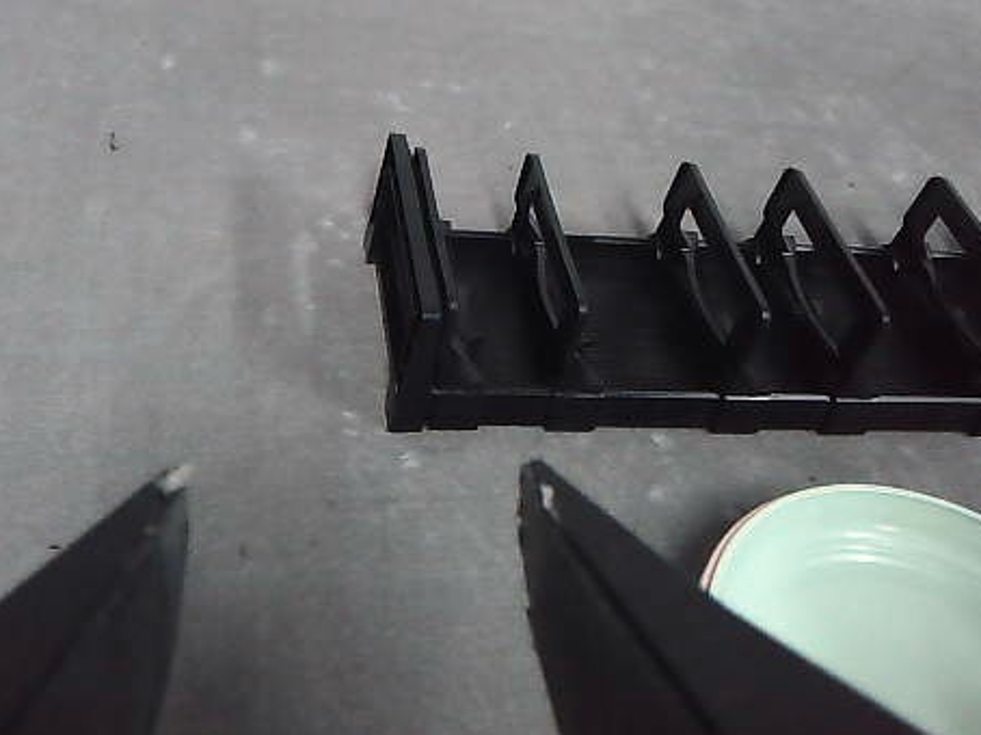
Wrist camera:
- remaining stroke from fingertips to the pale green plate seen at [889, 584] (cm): 24
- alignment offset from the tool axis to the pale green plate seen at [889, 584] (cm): 23 to the right, 21 down
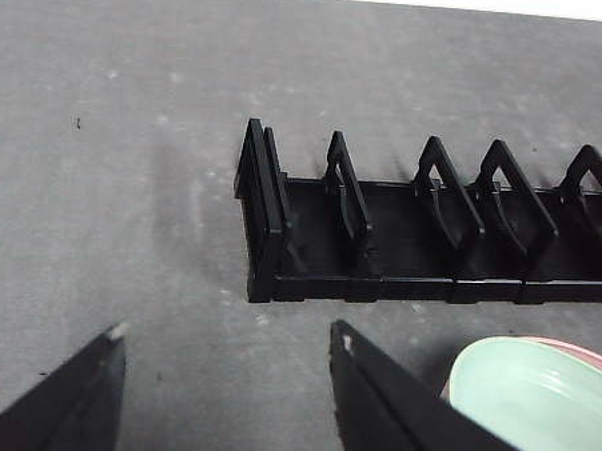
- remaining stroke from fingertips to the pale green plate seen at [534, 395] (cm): 24
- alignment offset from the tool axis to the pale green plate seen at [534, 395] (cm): 21 to the right, 20 down
